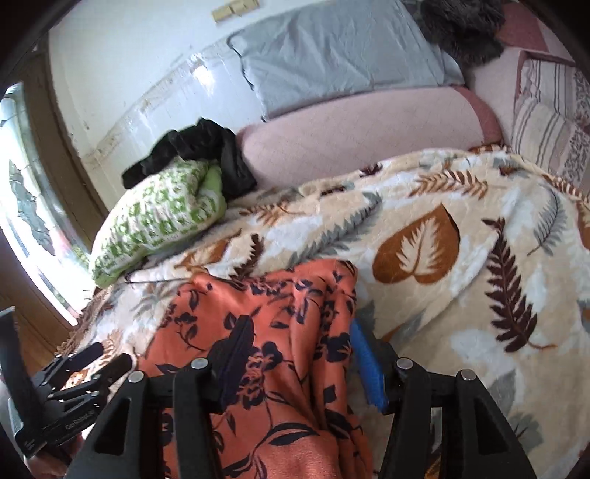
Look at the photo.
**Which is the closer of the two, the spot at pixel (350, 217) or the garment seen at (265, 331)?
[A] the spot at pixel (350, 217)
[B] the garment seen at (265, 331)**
B

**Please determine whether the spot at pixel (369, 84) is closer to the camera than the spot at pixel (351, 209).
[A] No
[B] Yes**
A

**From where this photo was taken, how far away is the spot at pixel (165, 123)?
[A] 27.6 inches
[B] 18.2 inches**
A

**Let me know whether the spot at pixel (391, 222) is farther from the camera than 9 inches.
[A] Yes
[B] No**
A

